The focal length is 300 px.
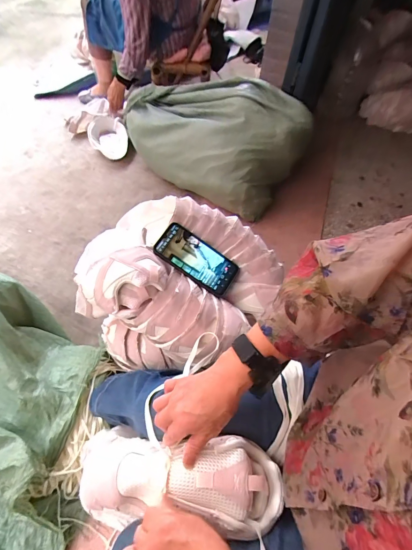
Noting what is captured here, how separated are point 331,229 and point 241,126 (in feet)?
1.73

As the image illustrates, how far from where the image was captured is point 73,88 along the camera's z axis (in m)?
1.86

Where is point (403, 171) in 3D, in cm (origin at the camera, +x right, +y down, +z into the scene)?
(97.9, -51.1, 150.0)

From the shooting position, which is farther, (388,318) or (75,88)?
(75,88)

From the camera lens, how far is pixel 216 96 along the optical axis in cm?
114.7

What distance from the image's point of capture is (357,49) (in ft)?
5.11

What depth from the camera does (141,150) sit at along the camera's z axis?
133.8 centimetres

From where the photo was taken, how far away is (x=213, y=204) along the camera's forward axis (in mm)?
1294

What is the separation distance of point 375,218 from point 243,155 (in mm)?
630

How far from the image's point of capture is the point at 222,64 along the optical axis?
2038 millimetres

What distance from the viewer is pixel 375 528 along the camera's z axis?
0.763 feet

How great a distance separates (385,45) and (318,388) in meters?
2.21

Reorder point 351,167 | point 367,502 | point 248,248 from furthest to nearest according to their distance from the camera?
point 351,167, point 248,248, point 367,502

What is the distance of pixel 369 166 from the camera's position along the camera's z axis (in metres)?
1.47

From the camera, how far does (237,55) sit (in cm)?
237.5

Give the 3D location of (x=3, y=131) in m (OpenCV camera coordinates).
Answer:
(-1.140, -0.807, 1.713)

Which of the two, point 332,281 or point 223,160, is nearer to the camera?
point 332,281

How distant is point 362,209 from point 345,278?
1191 millimetres

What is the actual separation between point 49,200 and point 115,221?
1.088ft

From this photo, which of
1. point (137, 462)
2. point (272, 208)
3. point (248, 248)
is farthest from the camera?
point (272, 208)

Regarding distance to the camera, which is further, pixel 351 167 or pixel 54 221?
pixel 351 167

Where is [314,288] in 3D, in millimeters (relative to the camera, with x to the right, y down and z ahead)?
(119, 15, 330)

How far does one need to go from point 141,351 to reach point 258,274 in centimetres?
31.5
